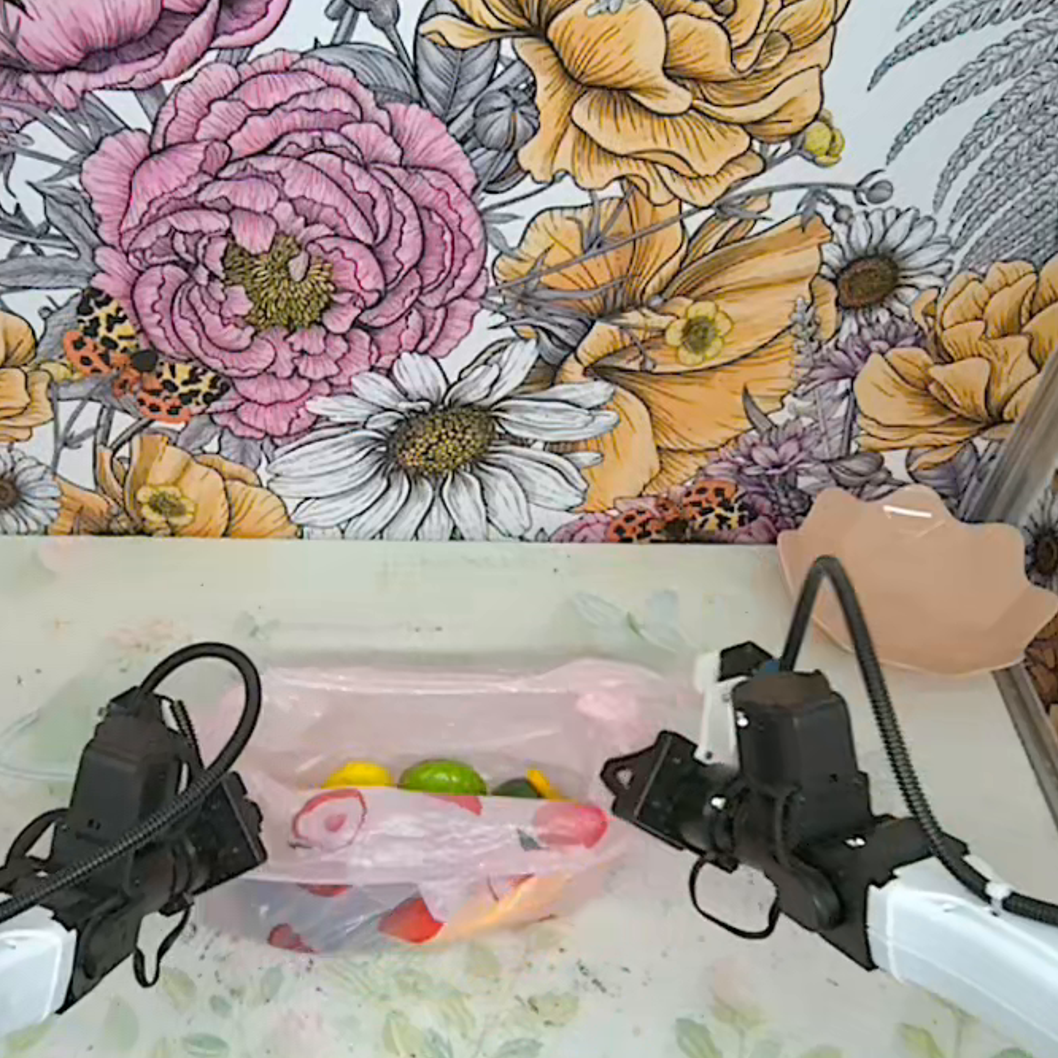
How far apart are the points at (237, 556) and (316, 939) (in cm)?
46.8
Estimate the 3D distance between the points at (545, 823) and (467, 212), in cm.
50.8
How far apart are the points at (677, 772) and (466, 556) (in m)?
0.496
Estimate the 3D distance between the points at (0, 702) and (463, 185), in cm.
61.3
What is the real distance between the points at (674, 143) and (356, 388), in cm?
34.2
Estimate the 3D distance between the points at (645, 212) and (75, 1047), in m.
0.806
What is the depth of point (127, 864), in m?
0.704
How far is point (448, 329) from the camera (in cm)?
108.0
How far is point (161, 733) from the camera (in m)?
0.739
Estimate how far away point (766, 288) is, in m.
1.045
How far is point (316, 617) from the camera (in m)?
1.185
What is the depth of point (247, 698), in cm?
71.4
